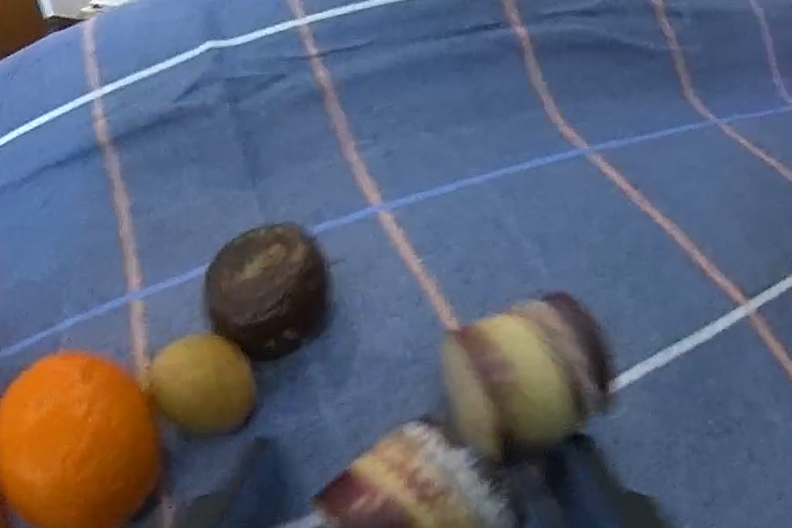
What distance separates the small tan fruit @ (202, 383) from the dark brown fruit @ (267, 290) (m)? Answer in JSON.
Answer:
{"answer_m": 0.029}
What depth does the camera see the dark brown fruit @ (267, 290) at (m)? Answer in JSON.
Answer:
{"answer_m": 0.132}
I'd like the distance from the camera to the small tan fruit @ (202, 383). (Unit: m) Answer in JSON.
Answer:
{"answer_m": 0.118}
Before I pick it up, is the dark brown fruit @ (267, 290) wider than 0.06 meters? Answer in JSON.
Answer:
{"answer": false}
